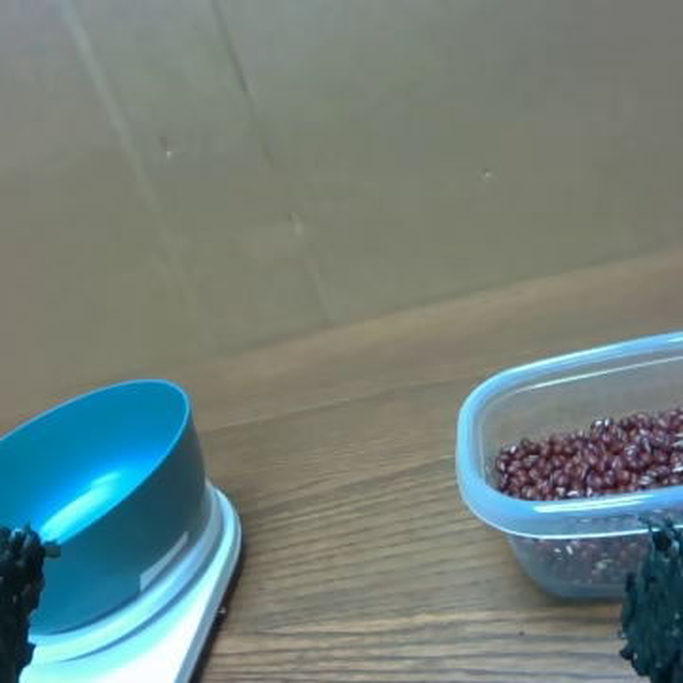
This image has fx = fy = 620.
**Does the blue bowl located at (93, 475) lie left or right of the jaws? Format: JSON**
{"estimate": "left"}

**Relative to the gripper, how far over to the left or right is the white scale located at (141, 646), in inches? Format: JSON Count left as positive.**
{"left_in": 4.1}

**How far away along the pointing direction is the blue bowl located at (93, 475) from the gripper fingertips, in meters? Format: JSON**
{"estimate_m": 0.270}

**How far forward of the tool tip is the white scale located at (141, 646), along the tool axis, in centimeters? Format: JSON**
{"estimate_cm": 14.7}

